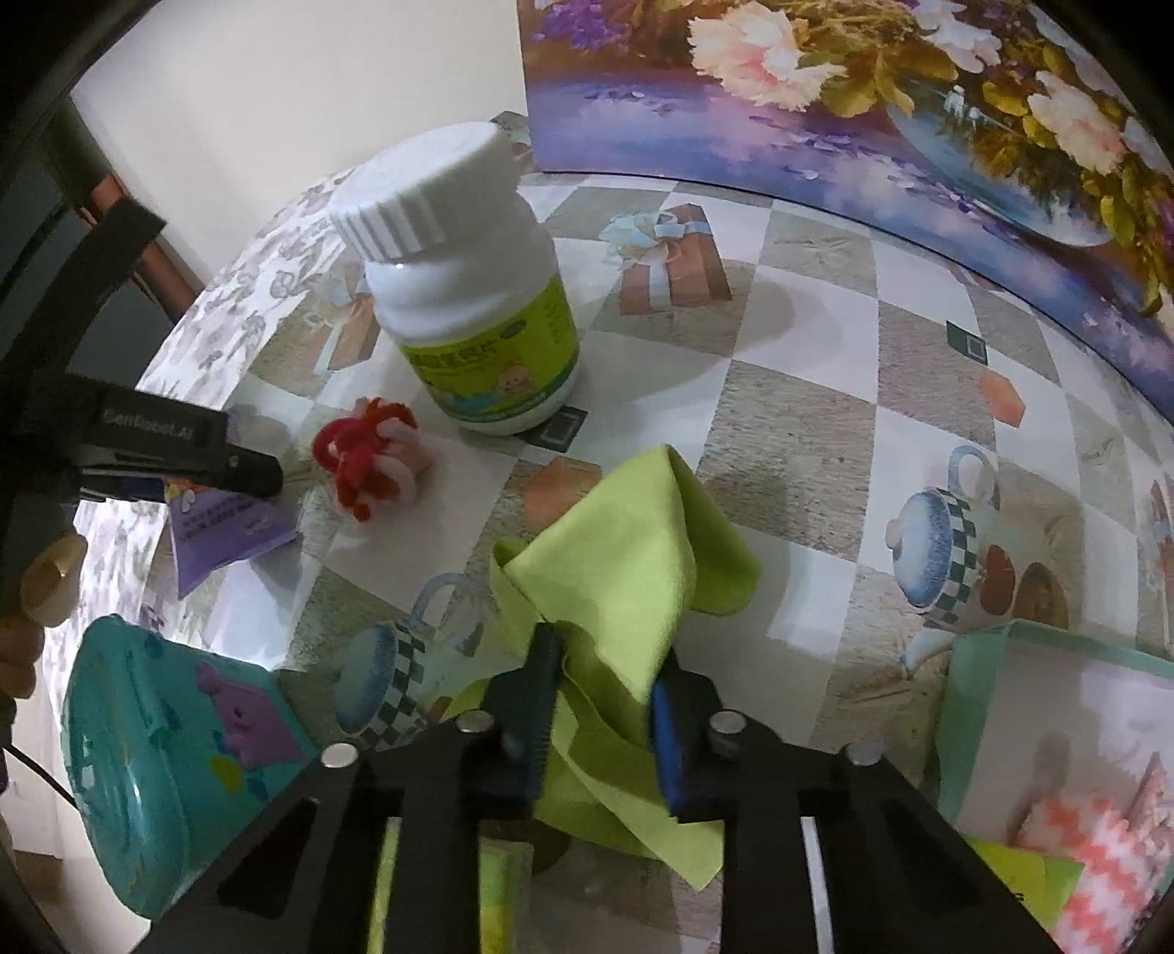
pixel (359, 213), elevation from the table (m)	0.101
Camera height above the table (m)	0.138
